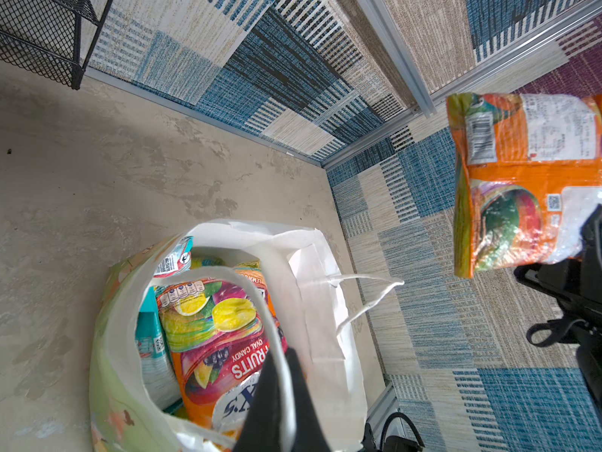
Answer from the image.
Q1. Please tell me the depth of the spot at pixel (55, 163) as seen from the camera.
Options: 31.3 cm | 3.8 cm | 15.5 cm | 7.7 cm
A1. 31.3 cm

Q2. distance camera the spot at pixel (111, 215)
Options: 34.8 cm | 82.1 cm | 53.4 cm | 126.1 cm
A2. 34.8 cm

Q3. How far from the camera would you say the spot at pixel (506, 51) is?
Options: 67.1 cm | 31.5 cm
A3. 67.1 cm

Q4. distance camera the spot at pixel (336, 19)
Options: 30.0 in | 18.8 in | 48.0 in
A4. 18.8 in

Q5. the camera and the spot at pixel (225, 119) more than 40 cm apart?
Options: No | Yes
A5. Yes

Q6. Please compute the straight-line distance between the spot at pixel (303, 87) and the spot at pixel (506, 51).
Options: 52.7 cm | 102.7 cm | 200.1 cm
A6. 52.7 cm

